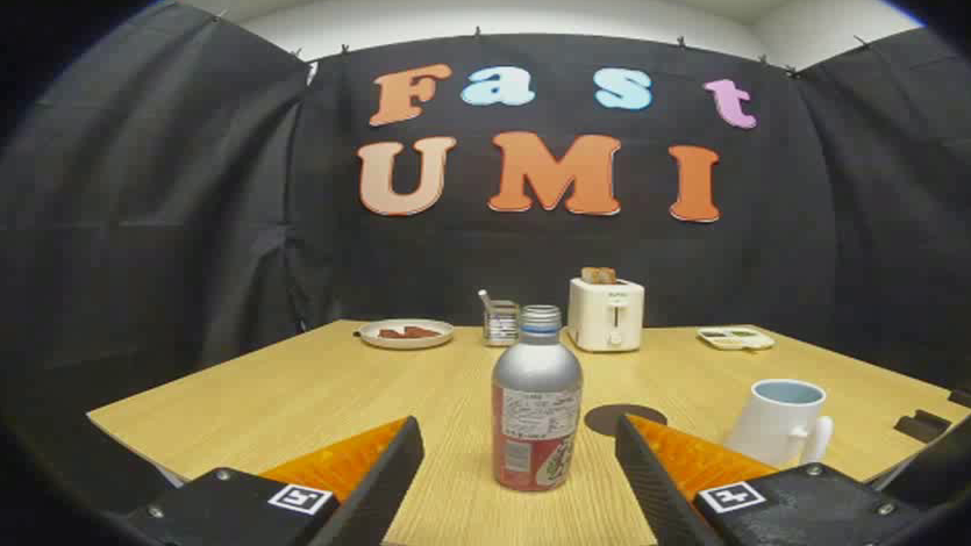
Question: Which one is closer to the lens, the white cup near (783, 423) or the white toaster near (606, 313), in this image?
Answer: The white cup.

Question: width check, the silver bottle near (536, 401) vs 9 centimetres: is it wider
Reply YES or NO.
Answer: NO.

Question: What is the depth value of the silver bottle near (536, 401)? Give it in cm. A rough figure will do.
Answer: 22 centimetres.

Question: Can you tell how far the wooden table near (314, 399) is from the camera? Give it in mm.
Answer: 423 millimetres.

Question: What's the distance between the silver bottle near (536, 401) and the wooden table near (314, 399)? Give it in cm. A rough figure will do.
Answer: 34 centimetres.

